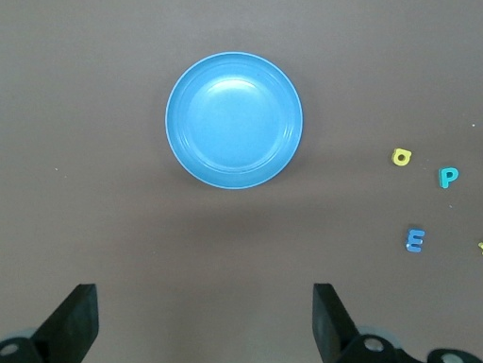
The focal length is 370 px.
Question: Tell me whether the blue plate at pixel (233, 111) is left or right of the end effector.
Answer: Right.

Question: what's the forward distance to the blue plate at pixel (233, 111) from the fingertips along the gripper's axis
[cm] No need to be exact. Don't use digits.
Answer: Thirty-nine centimetres.

